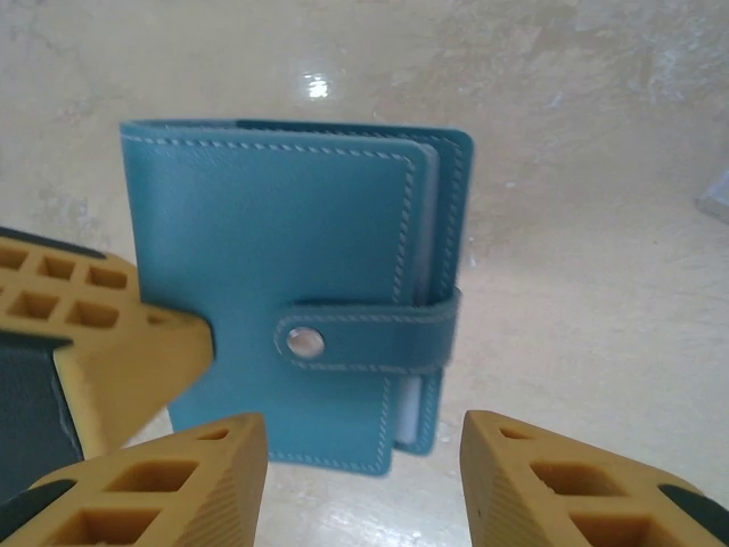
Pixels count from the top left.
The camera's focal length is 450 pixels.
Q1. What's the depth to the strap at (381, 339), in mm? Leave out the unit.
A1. 109

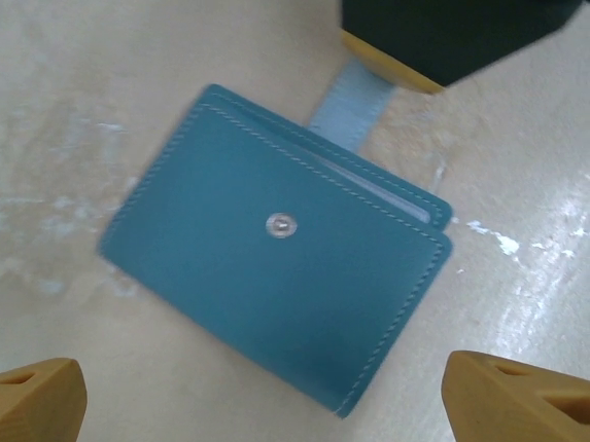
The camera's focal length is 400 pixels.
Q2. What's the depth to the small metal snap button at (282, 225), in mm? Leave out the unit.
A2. 138

